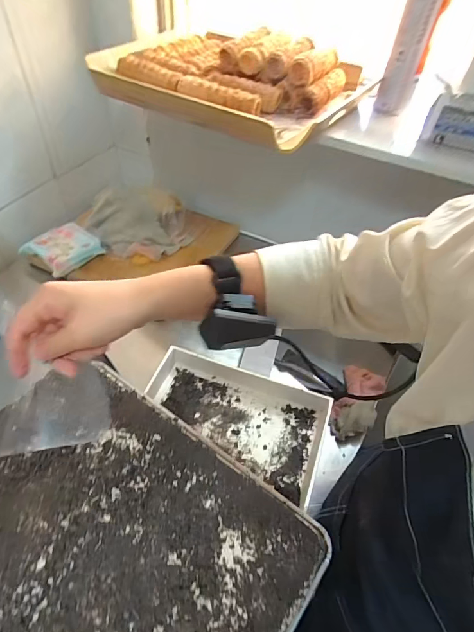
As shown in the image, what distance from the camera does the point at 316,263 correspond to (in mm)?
373

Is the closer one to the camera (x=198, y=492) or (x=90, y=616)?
(x=90, y=616)

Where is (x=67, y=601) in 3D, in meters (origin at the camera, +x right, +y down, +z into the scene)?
(-0.140, 0.235, 0.260)

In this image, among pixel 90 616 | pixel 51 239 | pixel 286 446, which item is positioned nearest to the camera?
pixel 90 616

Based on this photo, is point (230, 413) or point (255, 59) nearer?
point (230, 413)

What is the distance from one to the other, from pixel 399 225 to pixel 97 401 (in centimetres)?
34.3

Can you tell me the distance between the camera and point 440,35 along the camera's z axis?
64.1 cm

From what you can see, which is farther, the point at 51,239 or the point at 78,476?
the point at 51,239

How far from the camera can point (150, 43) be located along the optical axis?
2.536 ft

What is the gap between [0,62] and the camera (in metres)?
0.671

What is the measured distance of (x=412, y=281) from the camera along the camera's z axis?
288 mm

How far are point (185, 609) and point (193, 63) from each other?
0.800 meters

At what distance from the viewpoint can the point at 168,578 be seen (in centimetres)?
28.1

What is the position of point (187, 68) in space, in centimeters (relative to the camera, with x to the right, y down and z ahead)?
(-8.6, -40.3, 68.4)

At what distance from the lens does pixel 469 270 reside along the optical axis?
0.247 m

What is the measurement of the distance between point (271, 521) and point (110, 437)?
0.606 feet

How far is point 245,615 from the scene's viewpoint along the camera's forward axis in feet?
0.879

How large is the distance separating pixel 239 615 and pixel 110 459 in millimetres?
184

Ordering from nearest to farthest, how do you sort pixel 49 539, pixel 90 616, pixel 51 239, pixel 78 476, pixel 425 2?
pixel 90 616 → pixel 49 539 → pixel 78 476 → pixel 425 2 → pixel 51 239

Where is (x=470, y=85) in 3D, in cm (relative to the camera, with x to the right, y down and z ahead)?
(30.8, -29.8, 56.6)

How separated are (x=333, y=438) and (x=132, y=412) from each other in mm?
341

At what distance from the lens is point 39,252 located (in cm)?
75.3

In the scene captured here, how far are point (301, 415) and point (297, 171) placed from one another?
21.30 inches
